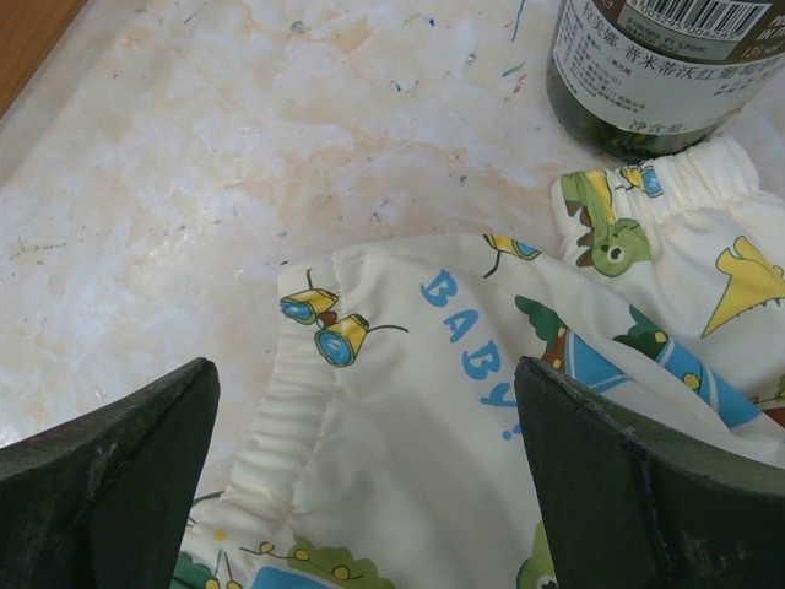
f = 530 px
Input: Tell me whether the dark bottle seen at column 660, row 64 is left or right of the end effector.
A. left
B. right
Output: B. right
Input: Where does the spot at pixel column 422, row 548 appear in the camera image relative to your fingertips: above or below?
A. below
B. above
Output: A. below
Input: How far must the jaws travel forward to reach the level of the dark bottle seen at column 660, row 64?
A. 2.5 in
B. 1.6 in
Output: A. 2.5 in
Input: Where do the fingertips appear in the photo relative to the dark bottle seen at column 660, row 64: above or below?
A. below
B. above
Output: A. below
